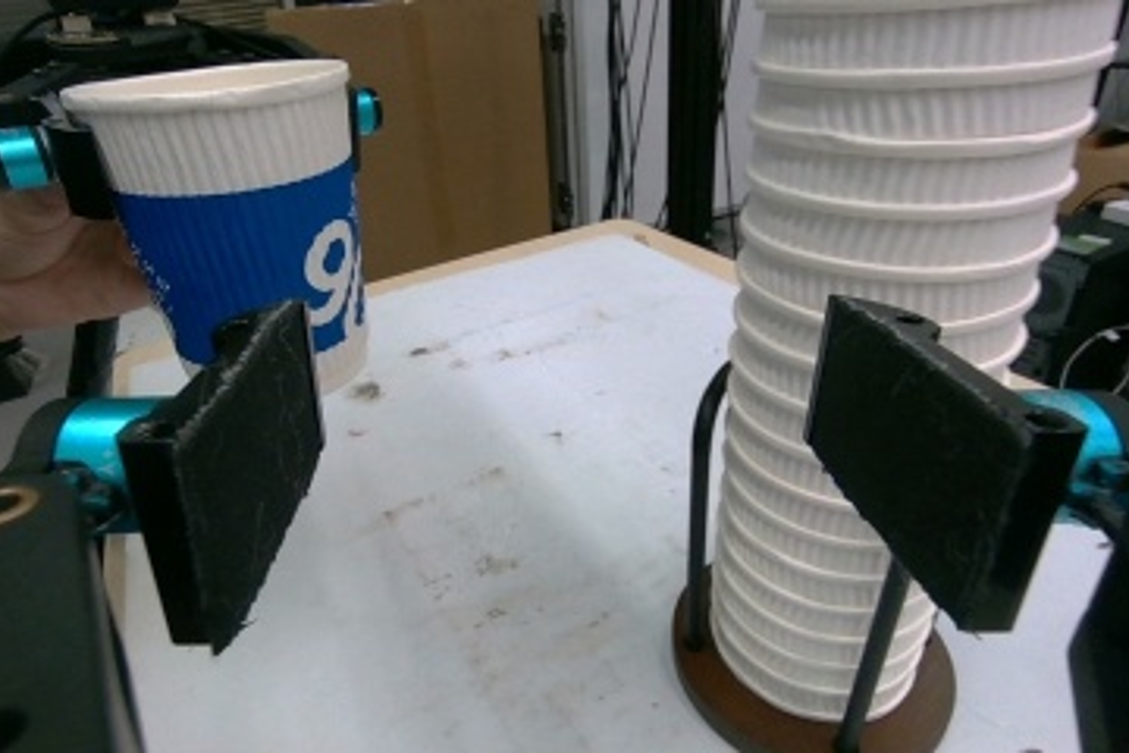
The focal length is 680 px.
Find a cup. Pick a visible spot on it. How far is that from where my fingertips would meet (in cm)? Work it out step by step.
Where the fingertips would meet: pixel (564, 428), depth: about 11.2 cm
Cup: pixel (221, 139), depth: about 15.9 cm
Ahead = object depth - fingertip depth = 15.9 - 11.2 = 4.7 cm
Right of the fingertips: about -7.7 cm
Down from the fingertips: about -6.4 cm
Total distance = sqrt(ahead^2 + right^2 + down^2) = sqrt(4.7^2 + (-7.7)^2 + (-6.4)^2) = 11.1 cm
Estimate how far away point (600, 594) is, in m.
0.323
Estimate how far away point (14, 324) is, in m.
0.294
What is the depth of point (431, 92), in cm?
178.7
